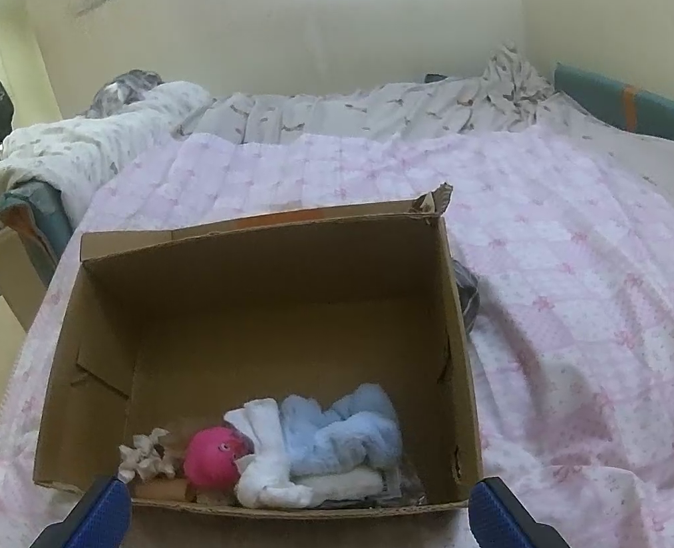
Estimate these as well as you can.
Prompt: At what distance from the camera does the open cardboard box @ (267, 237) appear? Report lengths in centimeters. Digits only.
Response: 28.2

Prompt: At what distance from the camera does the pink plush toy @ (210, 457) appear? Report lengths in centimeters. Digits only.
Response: 23.9

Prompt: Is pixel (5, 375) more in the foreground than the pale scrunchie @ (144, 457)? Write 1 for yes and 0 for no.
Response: 0

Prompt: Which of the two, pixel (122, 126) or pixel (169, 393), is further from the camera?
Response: pixel (122, 126)

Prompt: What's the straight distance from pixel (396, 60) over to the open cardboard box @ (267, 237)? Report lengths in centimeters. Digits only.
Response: 157.4

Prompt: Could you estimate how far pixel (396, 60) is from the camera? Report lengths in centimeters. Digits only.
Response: 154.9

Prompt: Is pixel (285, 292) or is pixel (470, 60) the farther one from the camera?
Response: pixel (470, 60)

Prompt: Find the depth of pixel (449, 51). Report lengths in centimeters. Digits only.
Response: 151.7

